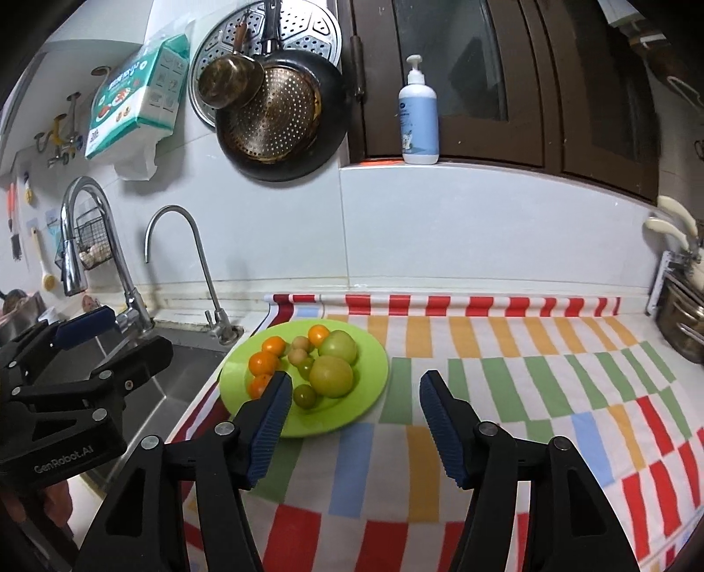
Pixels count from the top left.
In this picture, how far from the camera is the spot at pixel (545, 394)? I need it in centimeters.
Answer:
26.8
What's the camera's distance to the spot at pixel (452, 180)? I need it in centimeters.
Answer:
36.1
Estimate the camera's range to the spot at pixel (230, 463). I need it in centimeters.
Answer:
6.2
how about the spot at pixel (272, 310), is it farther than 70 centimeters from the camera
Answer:
No
Looking at this photo, what's the depth of the spot at pixel (419, 84)? I need it in centimeters.
Answer:
30.4
please estimate depth for the spot at pixel (304, 137)
I need it in centimeters.
Answer:
32.4
